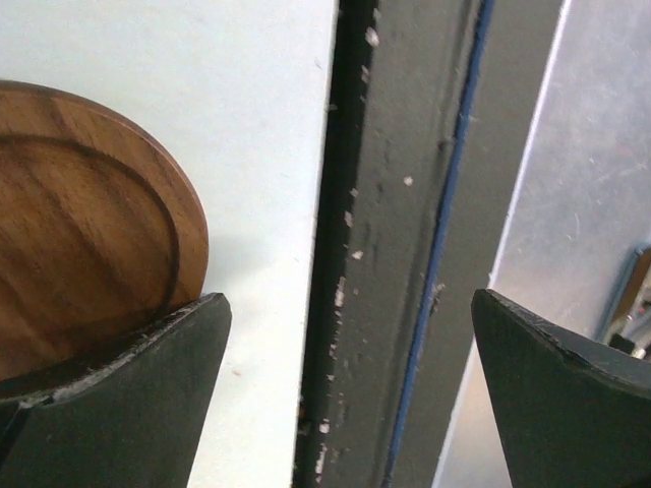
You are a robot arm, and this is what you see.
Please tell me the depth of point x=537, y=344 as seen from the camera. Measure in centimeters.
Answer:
9.4
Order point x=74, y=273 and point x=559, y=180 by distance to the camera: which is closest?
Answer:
point x=74, y=273
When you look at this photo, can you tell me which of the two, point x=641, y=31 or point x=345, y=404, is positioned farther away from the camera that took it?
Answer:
point x=641, y=31
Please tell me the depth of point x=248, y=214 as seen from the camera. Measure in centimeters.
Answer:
14.9
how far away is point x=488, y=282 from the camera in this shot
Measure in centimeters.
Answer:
26.3
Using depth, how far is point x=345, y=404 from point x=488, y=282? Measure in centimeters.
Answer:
11.5
